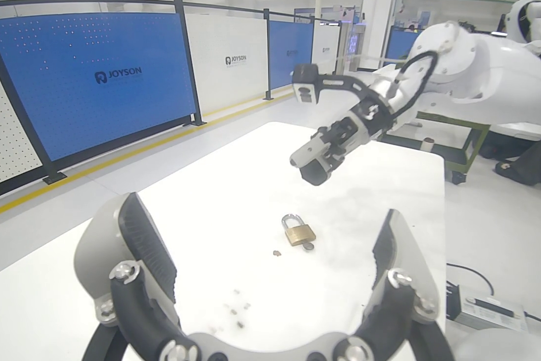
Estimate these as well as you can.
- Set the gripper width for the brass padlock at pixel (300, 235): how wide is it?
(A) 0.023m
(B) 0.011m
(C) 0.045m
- (C)
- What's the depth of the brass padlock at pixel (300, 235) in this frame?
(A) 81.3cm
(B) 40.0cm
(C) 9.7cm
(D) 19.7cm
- (B)
